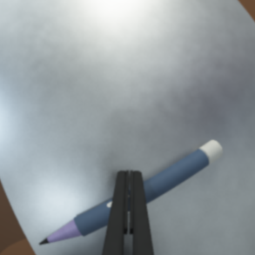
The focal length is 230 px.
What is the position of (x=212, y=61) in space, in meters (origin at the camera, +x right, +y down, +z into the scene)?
(0.067, -0.051, 0.168)

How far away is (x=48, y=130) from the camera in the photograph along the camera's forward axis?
14.1cm

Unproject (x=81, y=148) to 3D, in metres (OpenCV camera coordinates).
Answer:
(-0.028, 0.013, 0.141)

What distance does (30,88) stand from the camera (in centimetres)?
14.5

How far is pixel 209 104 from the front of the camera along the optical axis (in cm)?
15.9

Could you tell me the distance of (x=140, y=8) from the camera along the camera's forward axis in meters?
0.171

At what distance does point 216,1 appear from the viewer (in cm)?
18.5

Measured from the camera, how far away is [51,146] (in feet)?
0.455

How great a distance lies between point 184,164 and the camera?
0.443 ft

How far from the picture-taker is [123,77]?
0.155m

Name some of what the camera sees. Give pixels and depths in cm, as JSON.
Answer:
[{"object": "marker", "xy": [151, 191], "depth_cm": 12.8}]
